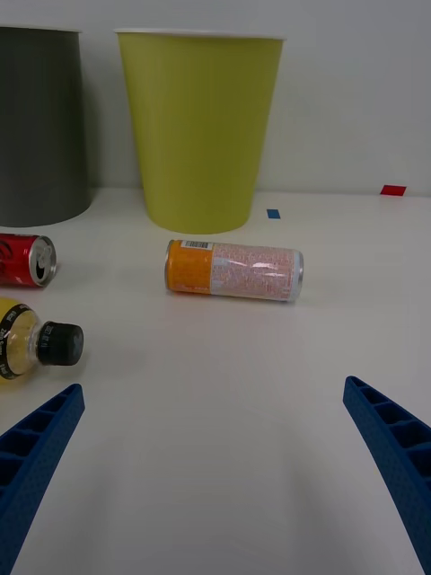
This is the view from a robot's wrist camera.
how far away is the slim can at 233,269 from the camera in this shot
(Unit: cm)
33.7 cm.
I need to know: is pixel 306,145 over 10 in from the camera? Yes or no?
Yes.
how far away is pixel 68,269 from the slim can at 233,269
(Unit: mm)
196 mm.
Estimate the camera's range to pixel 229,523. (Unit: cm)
19.4 cm.
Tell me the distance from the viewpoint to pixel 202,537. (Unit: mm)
188 mm.
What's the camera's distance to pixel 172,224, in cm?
48.5 cm.
